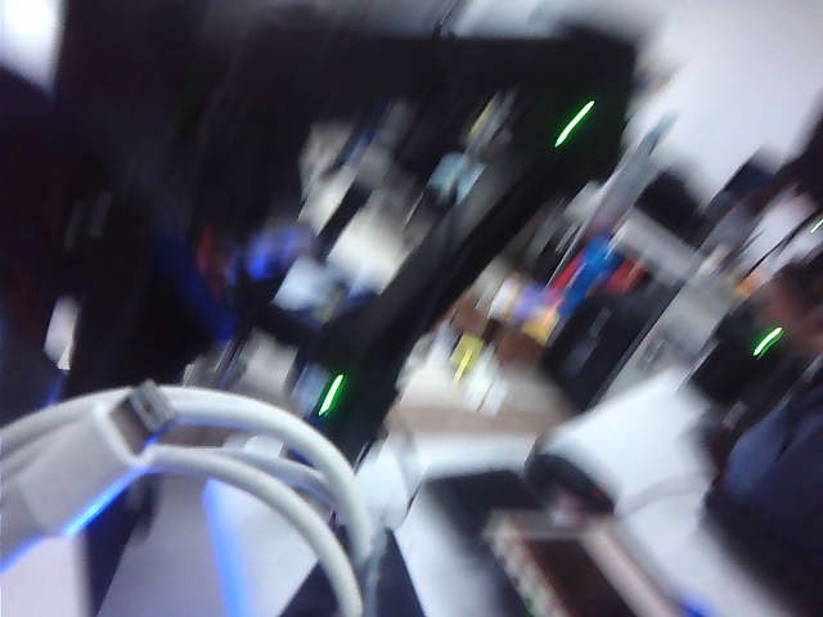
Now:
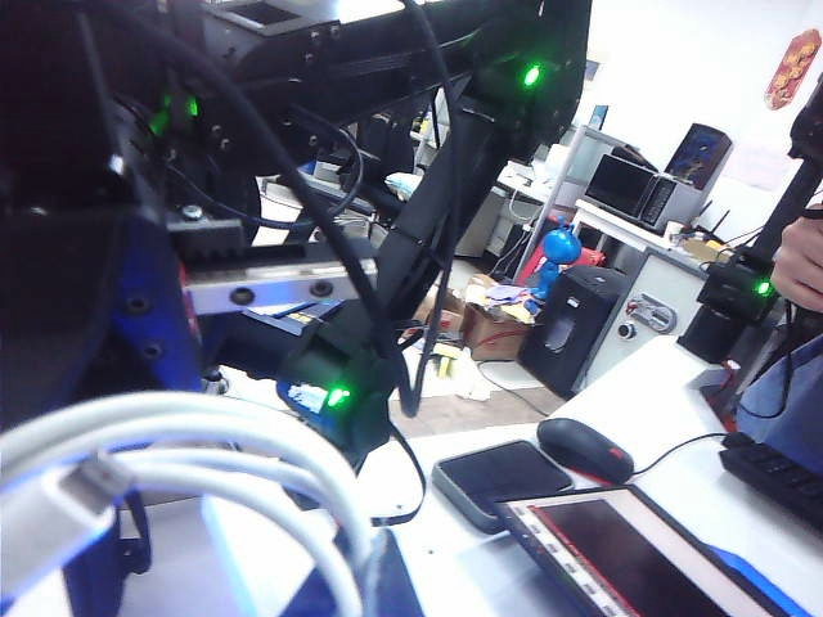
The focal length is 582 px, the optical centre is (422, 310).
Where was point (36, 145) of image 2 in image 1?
moved
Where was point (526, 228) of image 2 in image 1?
[563, 241]
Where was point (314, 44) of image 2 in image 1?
moved
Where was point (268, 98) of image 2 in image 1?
moved
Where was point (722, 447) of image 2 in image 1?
[706, 493]
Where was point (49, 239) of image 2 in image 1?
moved
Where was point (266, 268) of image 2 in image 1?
moved
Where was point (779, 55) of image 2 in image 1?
out of view
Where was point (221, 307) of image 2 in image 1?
moved
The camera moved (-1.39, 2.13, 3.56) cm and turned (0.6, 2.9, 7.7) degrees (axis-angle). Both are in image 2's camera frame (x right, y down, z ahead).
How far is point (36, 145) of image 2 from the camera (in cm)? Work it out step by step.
Same point in image 1: it moved, so can't triangulate
Estimated depth ≈ 12.8 cm
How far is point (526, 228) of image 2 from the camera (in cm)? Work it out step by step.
Same point in image 1: (563, 241)
Lens distortion: small
With the camera's turn undone = (563, 241) rotated by (-0.6, -2.9, -7.7) degrees = (522, 232)
Shift in x = 522 - 526 = -4 px, too small to triangulate
Estimated depth ≈ 326.0 cm
